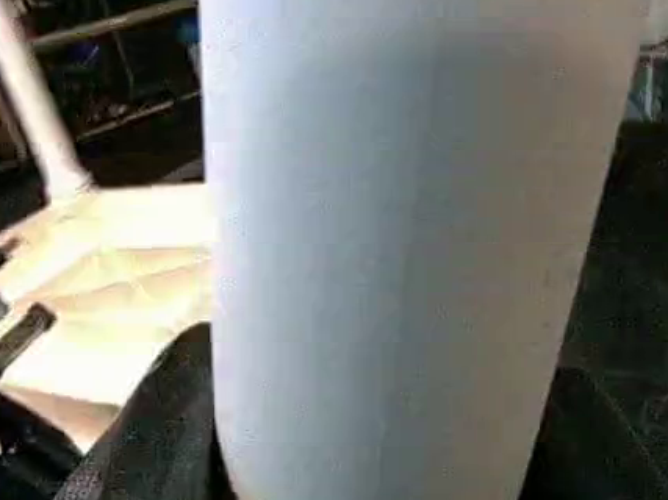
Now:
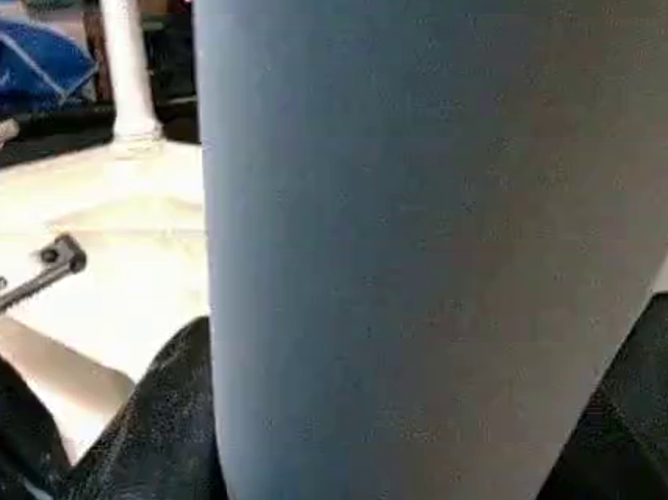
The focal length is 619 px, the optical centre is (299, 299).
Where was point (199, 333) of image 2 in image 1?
on the gripper
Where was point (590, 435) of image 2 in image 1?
on the gripper
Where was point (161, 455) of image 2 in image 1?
on the gripper
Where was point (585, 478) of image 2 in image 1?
on the gripper
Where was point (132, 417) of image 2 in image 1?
on the gripper
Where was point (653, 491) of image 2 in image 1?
on the gripper
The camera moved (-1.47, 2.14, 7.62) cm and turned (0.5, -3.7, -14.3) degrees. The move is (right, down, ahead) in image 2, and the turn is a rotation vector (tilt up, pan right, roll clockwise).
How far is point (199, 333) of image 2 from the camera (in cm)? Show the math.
In image 1: it moves with the camera, so can't triangulate
Depth by eye ~ 9.2 cm
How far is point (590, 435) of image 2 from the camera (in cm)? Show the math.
In image 1: it moves with the camera, so can't triangulate
Depth by eye ~ 7.4 cm
